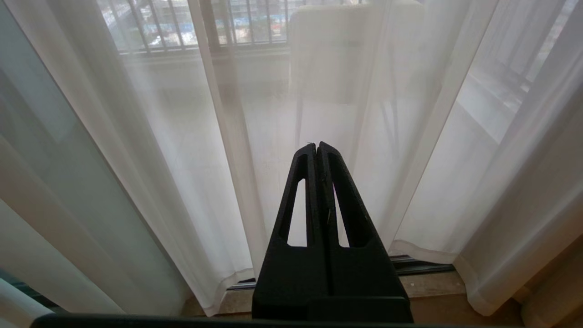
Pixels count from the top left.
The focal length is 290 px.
[request] Which one is more in the foreground, the surface at [201, 191] or the surface at [412, 235]?
A) the surface at [412, 235] B) the surface at [201, 191]
[reply] B) the surface at [201, 191]
[request] Determine the distance from the surface at [435, 310] to the surface at [412, 235].
A) 0.450 meters B) 0.282 meters C) 0.176 meters D) 0.110 meters
[reply] B) 0.282 meters
[request] depth of the surface at [404, 256]
A) 0.530 meters B) 1.017 meters
[reply] B) 1.017 meters
[request] Farther one, the surface at [442, 234] or the surface at [456, 30]?
A) the surface at [442, 234] B) the surface at [456, 30]
[reply] A) the surface at [442, 234]
[request] The surface at [456, 30] is how far from the surface at [541, 42]?
A) 0.231 meters B) 0.059 meters C) 0.147 meters D) 0.093 meters
[reply] A) 0.231 meters
[request] Where along the depth axis is the surface at [435, 310], counting from the camera?
A) 0.561 meters B) 2.948 meters C) 1.695 meters D) 0.975 meters
[reply] D) 0.975 meters
[request] Judge whether the surface at [541, 42] lies more than 1 meter away from the camera.
A) No B) Yes
[reply] A) No
